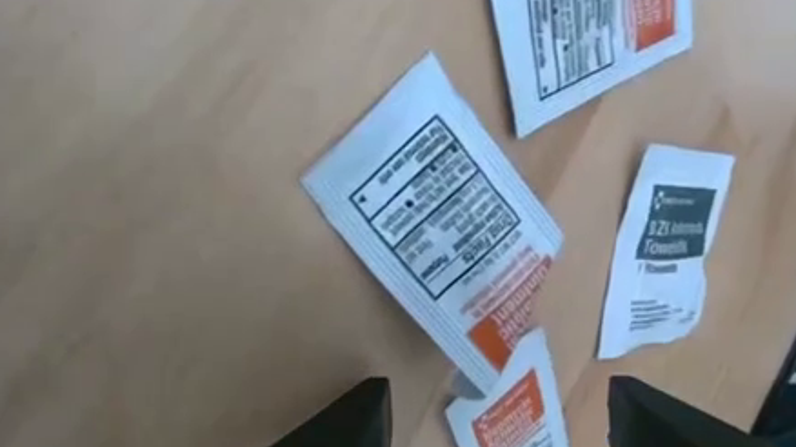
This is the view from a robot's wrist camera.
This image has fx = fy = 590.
**Would the white packet at (x=422, y=197) go between two walls 8 cm apart? Reply YES or NO.**
YES

**As seen in the photo, which lies farther from the camera: the orange-printed packet at (x=507, y=426) or the white packet at (x=422, y=197)?**
The orange-printed packet, it's more distant.

